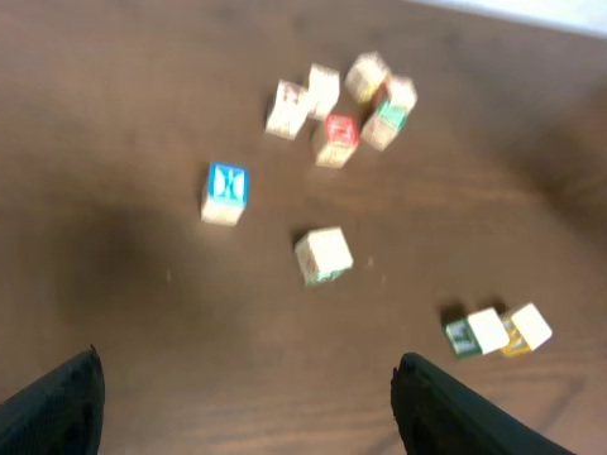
<question>Relative to the gripper, how far over to the left or right is the green-bordered white block at x=476, y=334?
(a) left: 17.6 cm (b) right: 17.6 cm</question>
<answer>(b) right: 17.6 cm</answer>
<question>Is the bright blue block at x=228, y=178 at a distance of less than 40 cm from the tips of the gripper fingers?
(a) No (b) Yes</question>
<answer>(b) Yes</answer>
<question>Where along the depth axis is the green-bordered white block at x=476, y=334, counting from the camera?
(a) 31.7 cm (b) 57.1 cm (c) 17.6 cm (d) 103.0 cm</question>
<answer>(a) 31.7 cm</answer>
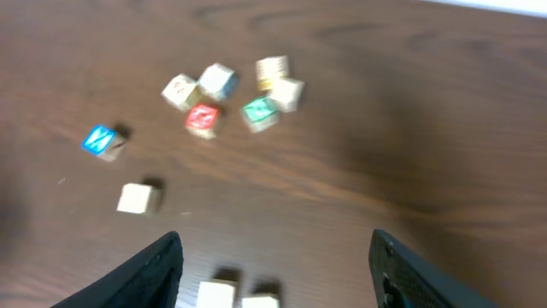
<question>Relative to the gripper, how far over to the left or right is the green-bordered white block at x=261, y=115? (in cm)</question>
<answer>left: 1.4 cm</answer>
<question>Is the bright blue block at x=101, y=136 at a distance of less than 60 cm from the tips of the gripper fingers?
(a) Yes (b) No</question>
<answer>(a) Yes</answer>
<question>Where along the depth axis is the green-bordered white block at x=261, y=115, counting from the camera?
(a) 50.2 cm (b) 34.7 cm (c) 24.0 cm</question>
<answer>(b) 34.7 cm</answer>
